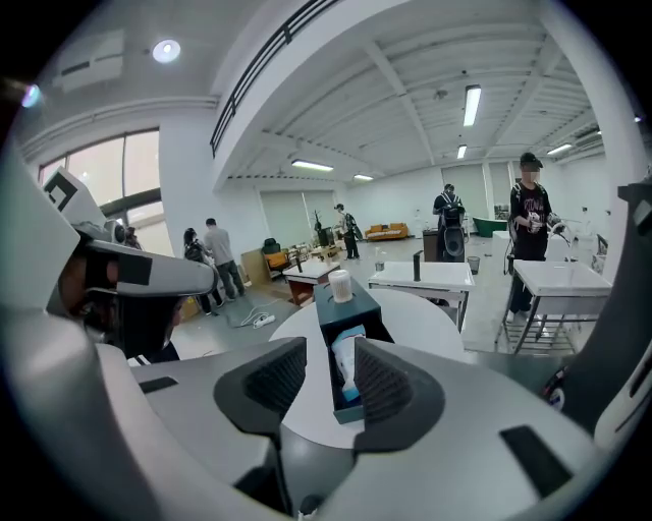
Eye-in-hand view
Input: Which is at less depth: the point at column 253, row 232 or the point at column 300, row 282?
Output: the point at column 300, row 282
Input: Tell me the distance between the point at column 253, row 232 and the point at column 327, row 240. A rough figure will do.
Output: 2.6m
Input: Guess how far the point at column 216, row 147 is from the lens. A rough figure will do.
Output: 2.8m
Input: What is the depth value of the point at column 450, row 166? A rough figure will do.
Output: 4.1m
